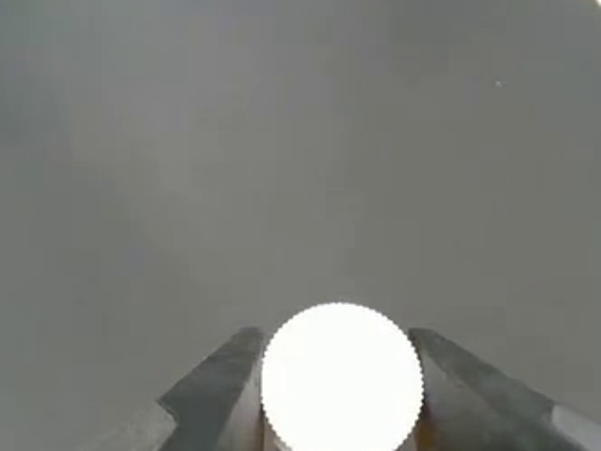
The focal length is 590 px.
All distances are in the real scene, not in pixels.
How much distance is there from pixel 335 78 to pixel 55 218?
12.2 cm

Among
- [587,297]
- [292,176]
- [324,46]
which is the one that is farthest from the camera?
[324,46]

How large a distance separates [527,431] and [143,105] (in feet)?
0.68

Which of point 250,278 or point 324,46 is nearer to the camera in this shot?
point 250,278

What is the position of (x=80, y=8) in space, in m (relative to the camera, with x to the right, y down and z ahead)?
(-0.098, -0.096, 0.262)

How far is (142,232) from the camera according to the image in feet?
0.71

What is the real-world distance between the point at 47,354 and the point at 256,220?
0.09 metres

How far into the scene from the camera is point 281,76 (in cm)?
24.0

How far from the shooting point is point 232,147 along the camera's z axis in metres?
0.23

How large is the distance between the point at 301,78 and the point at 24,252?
126mm

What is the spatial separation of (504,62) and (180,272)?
14.9cm

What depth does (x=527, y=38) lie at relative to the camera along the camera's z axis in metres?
0.24

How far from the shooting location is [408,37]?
243 millimetres

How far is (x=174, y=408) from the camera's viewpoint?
0.07m

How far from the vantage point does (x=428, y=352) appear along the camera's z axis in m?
0.09

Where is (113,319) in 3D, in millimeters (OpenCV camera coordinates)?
(-66, 33, 203)

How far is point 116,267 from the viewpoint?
0.691 feet

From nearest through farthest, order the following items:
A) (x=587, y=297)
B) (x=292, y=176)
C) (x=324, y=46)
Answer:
(x=587, y=297), (x=292, y=176), (x=324, y=46)

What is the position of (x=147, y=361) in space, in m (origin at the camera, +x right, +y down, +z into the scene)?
(-0.052, 0.046, 0.196)

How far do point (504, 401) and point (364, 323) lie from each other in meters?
0.03

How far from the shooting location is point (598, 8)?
9.56 inches

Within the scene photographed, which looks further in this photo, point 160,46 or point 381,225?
point 160,46

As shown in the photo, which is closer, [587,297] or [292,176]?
[587,297]
